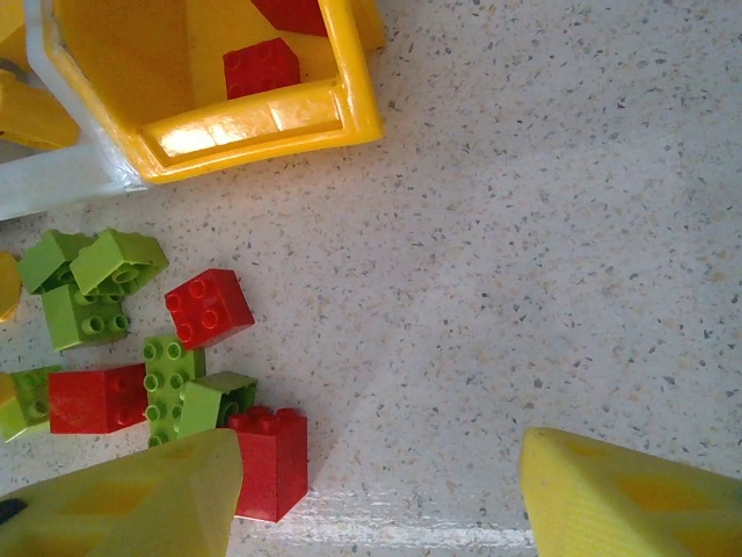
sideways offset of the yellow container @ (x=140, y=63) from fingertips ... left: 10.8cm
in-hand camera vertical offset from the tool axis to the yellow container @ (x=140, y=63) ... up: 7.1cm
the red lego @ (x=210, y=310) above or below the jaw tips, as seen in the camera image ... above
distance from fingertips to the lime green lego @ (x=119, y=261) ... 18.6cm
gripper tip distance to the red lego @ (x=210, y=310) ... 14.8cm
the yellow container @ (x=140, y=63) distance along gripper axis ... 16.1cm
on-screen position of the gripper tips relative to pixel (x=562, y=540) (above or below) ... above
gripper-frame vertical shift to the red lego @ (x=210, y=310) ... down: 3.5cm
